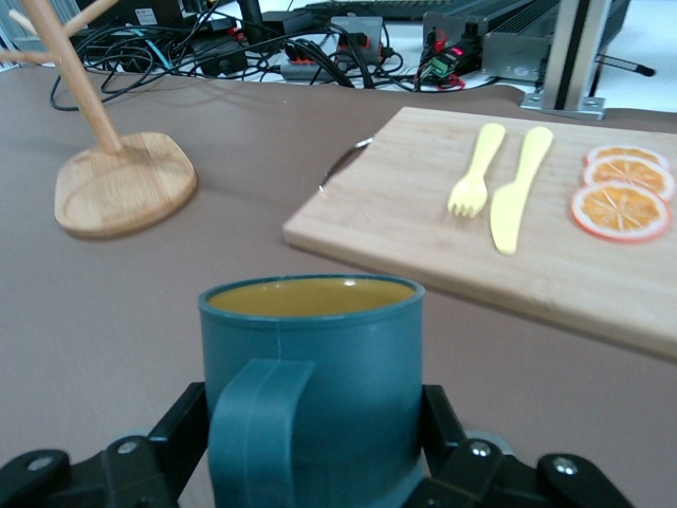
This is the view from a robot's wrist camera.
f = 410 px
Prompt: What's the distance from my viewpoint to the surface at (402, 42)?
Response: 74.5 cm

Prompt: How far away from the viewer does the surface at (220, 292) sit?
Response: 14.1 cm

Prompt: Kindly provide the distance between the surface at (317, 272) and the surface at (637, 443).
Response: 20.5 cm

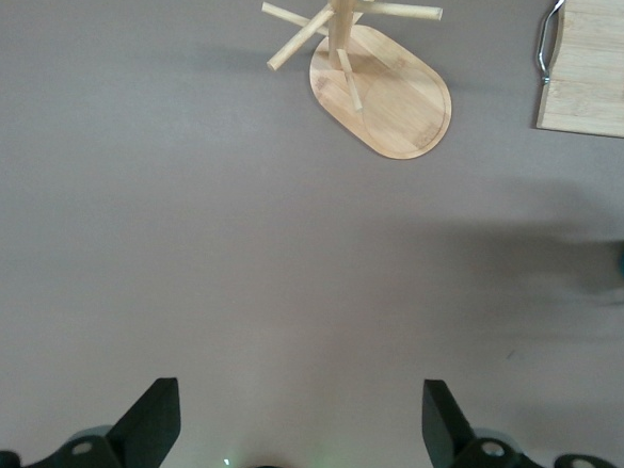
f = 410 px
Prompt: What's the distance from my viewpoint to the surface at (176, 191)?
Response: 63.7 cm

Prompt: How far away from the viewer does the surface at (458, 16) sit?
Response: 58.1 cm

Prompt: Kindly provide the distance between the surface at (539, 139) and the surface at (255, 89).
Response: 42.5 cm

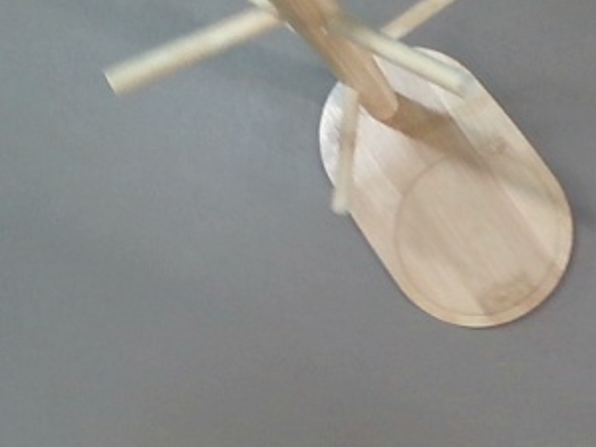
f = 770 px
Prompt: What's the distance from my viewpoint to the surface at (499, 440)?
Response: 54.8 cm

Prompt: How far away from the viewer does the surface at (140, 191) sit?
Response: 62.5 cm

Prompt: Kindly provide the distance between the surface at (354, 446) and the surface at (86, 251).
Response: 25.6 cm

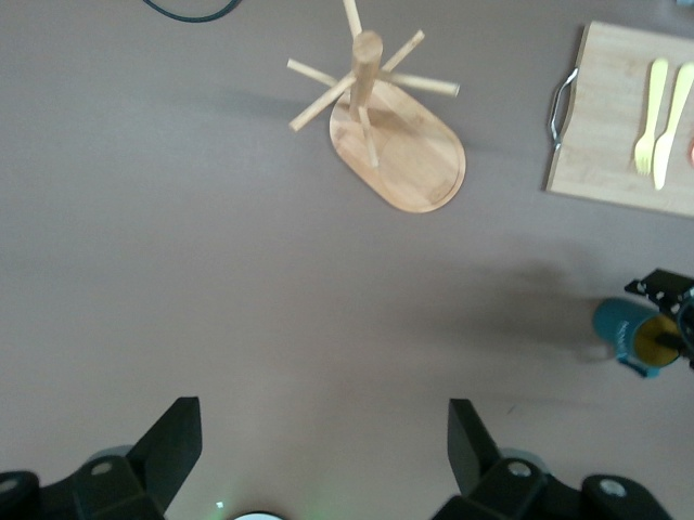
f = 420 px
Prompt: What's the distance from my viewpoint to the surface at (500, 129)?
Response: 62.2 cm

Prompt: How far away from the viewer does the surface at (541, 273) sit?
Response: 65.9 cm

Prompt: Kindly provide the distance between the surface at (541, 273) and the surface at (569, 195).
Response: 12.6 cm

